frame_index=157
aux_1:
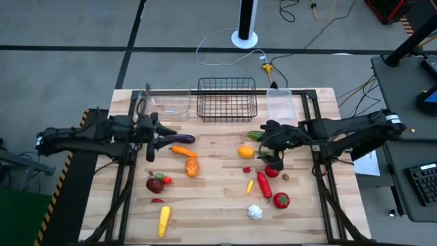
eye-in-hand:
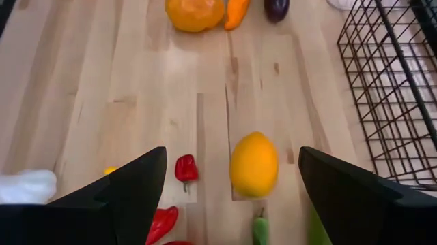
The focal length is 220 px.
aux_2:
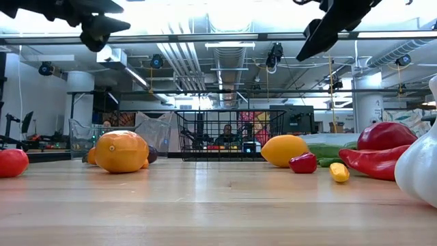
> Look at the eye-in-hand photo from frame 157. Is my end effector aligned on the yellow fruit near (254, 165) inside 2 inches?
No.
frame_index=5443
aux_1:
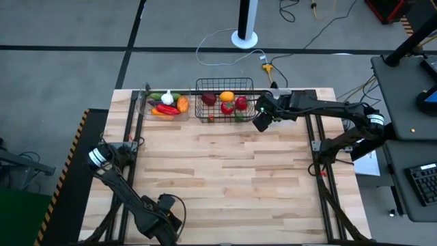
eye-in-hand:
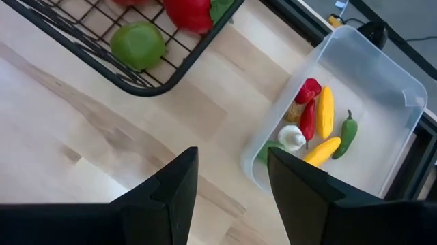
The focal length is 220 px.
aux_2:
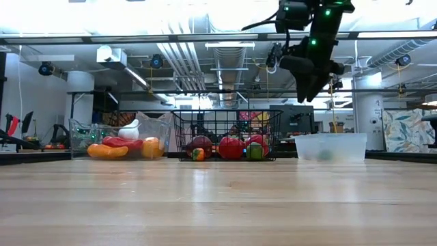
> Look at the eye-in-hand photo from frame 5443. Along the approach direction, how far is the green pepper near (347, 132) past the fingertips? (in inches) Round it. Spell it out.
Six inches.
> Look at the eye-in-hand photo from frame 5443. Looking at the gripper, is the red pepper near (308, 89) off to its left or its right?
Right.
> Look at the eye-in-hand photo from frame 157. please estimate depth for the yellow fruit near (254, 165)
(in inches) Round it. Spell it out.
Ten inches.
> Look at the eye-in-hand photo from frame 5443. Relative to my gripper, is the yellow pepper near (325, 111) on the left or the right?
Right.
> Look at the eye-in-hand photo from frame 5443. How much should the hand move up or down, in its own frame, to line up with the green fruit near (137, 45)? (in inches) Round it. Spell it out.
Up: two inches.
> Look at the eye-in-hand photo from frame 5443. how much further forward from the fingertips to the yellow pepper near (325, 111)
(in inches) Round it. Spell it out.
Six inches.
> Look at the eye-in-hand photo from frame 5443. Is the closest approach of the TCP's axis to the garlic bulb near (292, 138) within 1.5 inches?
No.
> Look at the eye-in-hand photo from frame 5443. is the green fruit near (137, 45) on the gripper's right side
No.
